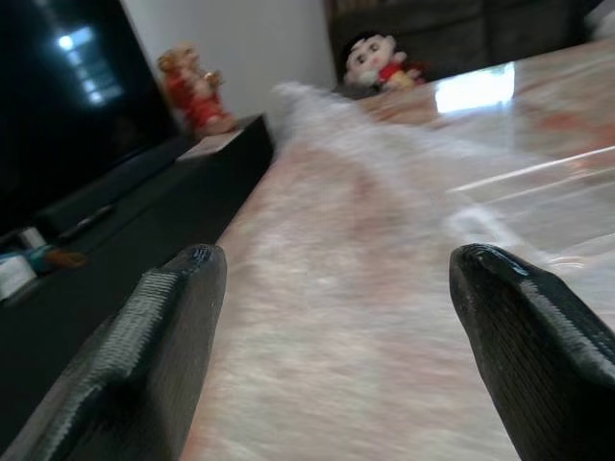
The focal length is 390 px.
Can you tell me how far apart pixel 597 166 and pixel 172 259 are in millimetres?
388

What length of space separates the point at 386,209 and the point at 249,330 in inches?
7.11

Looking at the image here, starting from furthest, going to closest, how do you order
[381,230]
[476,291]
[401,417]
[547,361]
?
[381,230] → [401,417] → [476,291] → [547,361]

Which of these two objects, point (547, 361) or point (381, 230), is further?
point (381, 230)

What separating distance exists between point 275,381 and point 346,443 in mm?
58

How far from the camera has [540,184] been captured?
33.7cm

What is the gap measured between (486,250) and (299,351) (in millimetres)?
167

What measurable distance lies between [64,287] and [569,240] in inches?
37.60

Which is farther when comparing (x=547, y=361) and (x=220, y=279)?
(x=220, y=279)

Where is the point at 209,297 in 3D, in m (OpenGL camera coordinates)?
(-0.023, -0.015, -0.089)

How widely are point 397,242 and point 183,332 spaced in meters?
0.26

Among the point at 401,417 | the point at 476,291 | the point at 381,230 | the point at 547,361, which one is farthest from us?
the point at 381,230

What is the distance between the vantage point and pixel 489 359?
0.268 feet

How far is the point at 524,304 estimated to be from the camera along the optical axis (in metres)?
0.07

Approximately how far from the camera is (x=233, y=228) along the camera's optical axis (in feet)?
1.43

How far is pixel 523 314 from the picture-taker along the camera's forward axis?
0.07 meters

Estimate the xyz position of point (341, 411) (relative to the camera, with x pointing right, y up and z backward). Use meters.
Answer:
(0.015, -0.088, -0.190)

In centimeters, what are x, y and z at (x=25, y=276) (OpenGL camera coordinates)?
(-62.3, -9.9, -84.5)

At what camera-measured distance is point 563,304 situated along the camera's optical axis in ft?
0.21

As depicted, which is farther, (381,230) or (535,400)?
(381,230)

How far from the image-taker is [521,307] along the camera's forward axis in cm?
6.9

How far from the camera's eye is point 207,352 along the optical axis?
0.09 m

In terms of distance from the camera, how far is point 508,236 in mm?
279
